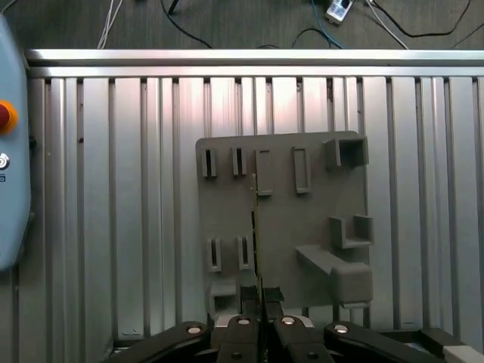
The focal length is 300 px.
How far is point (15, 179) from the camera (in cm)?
33.0
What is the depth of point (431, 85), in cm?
39.6
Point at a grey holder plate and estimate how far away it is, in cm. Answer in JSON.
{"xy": [318, 197], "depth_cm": 37.4}
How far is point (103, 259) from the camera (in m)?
0.368
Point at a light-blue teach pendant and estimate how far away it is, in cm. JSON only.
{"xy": [11, 151], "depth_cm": 32.9}
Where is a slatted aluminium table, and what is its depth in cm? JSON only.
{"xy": [114, 190], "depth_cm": 37.4}
